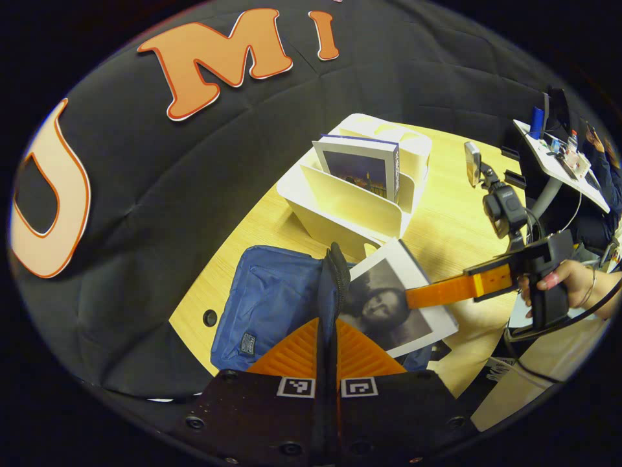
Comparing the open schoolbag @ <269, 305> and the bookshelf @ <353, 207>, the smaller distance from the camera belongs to the open schoolbag.
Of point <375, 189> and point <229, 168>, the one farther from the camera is point <229, 168>.
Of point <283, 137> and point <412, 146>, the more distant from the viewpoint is point <283, 137>.
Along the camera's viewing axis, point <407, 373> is 6.1 cm out.
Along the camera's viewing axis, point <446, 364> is 27.3 cm out.
